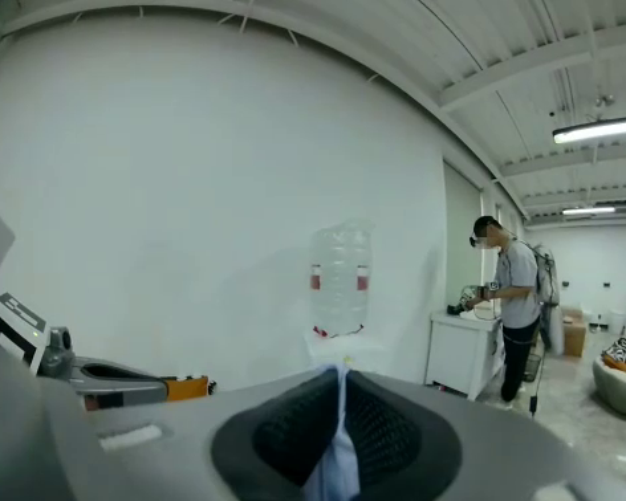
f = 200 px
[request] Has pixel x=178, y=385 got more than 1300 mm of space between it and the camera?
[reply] No.
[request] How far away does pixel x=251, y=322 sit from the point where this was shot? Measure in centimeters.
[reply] 90.3 cm.
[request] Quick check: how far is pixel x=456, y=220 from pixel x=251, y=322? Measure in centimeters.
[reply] 236.8 cm.
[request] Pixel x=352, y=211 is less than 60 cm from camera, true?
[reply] No.
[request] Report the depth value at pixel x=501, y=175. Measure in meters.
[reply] 2.156 m.
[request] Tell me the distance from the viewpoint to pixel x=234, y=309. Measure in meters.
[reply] 0.879 m.
